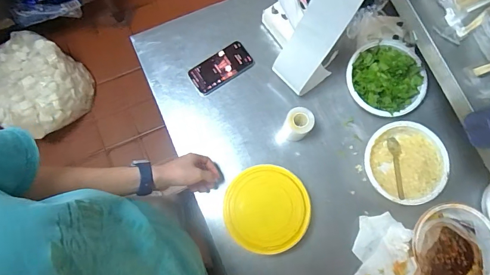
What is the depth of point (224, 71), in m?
0.837
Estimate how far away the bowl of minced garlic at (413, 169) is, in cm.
78.1
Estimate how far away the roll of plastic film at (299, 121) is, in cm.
77.4
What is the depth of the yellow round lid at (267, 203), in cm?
70.4
